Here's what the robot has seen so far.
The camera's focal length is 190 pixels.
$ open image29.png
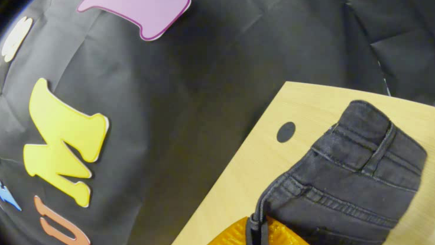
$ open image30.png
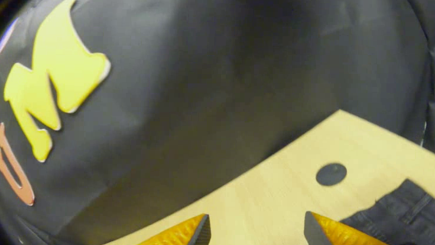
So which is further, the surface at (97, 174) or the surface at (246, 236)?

the surface at (97, 174)

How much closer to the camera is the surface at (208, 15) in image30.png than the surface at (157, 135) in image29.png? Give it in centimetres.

19.2 centimeters

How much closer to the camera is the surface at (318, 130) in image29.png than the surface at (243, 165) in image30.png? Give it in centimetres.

8.2 centimeters

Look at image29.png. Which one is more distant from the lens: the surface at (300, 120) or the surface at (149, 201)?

the surface at (149, 201)

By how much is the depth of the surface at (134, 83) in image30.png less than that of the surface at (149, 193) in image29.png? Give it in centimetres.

20.7 centimeters

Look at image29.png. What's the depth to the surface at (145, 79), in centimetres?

41.0 centimeters

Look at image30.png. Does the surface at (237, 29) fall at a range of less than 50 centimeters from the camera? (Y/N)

Y

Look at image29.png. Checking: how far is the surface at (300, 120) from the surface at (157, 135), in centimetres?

34.1 centimeters

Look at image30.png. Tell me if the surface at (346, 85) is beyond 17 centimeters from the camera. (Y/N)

Y

